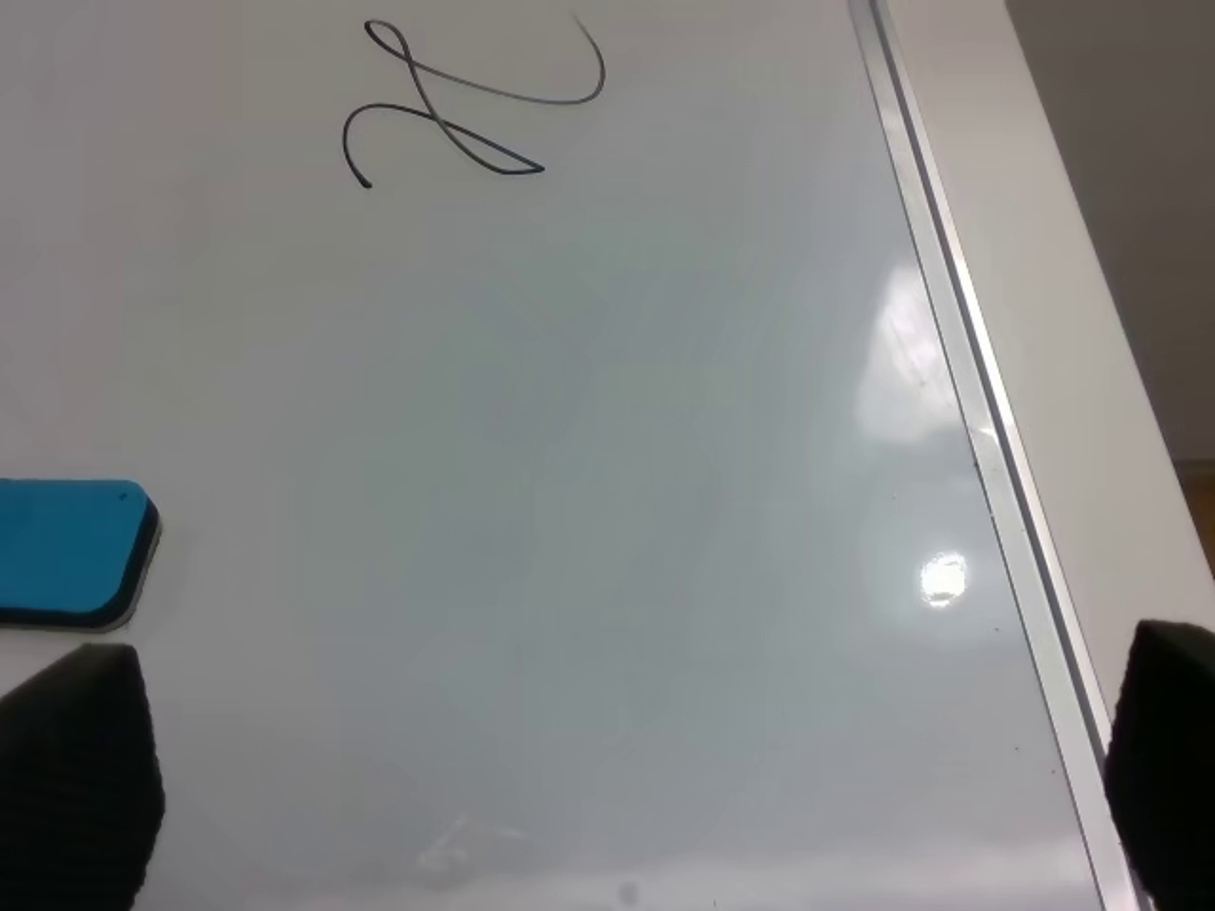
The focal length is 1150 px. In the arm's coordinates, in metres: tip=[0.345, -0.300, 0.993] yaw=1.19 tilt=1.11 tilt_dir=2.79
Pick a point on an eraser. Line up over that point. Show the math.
Eraser: pixel (71, 551)
Going straight down, the gripper lands: below the picture
Offset right in the picture ≈ -0.194 m
Offset up in the picture ≈ 0.193 m
Picture right, in the arm's axes = (cos(yaw), sin(yaw)) = (cos(1.19), sin(1.19)) = (0.372, 0.928)
Picture up, in the arm's axes = (-sin(yaw), cos(yaw)) = (-0.928, 0.372)
Move = offset right × picture right + offset up × picture up = -0.194 × (0.372, 0.928) + 0.193 × (-0.928, 0.372) = (-0.251, -0.108) m
Target = tip + move = (0.345, -0.300) + (-0.251, -0.108) = (0.094, -0.408) m
Length of the move = √((-0.251)² + (-0.108)²) = 0.273 m
Lined up to begin with (within 0.02 m)? 0.273 ≥ 0.02, so no
